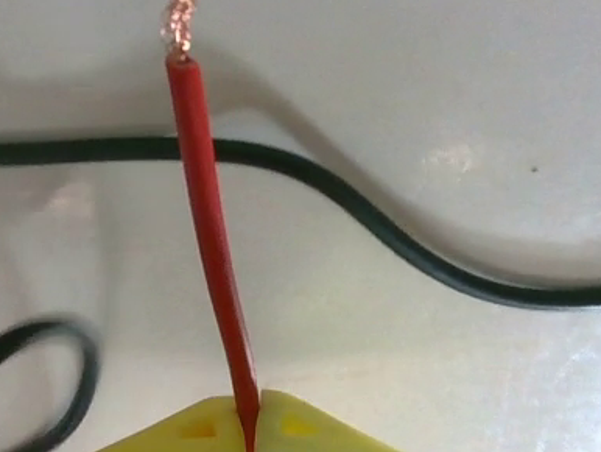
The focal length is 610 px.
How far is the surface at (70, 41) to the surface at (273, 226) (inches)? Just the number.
1.5
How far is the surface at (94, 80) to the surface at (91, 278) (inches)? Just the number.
1.3
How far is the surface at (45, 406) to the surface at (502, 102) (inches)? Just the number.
3.6
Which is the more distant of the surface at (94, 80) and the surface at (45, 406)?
surface at (45, 406)
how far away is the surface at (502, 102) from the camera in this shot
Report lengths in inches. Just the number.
3.2
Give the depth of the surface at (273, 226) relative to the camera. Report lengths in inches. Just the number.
3.5
